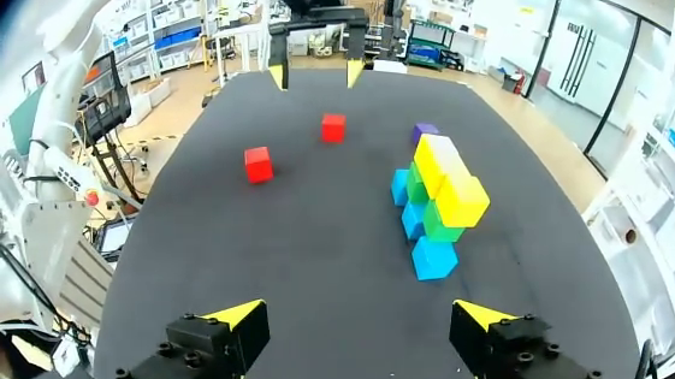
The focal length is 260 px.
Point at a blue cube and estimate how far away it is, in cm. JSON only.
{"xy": [434, 259], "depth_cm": 21.3}
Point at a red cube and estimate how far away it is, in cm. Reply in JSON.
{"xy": [258, 157], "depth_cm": 27.3}
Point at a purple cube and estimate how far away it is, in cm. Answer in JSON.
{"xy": [421, 128], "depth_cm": 36.3}
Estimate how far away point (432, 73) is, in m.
3.184
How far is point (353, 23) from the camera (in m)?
0.253
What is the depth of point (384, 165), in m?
0.336
